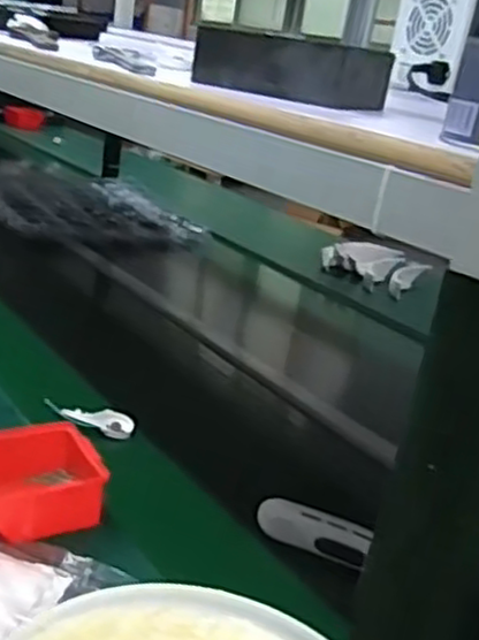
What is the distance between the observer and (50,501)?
30.38 inches

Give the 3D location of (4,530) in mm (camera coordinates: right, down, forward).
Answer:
(-237, 212, 757)

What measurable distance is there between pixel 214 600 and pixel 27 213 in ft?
5.149

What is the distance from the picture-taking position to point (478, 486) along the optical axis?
0.436m

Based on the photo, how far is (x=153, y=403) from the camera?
2.591m

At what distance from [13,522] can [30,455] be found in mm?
127

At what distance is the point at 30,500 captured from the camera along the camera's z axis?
766 mm

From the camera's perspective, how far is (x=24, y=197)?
80.97 inches

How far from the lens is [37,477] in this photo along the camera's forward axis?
34.40 inches

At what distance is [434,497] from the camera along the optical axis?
1.413 ft

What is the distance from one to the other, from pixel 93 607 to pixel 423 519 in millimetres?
197

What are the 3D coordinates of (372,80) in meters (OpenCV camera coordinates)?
(0.120, -0.218, 0.739)

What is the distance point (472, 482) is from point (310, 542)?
0.437 metres

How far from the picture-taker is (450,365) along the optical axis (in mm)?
417

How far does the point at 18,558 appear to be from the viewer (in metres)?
0.761

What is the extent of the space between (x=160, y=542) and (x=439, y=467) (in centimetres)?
66.5

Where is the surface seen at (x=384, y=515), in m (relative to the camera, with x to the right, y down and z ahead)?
(0.084, 0.116, 0.462)
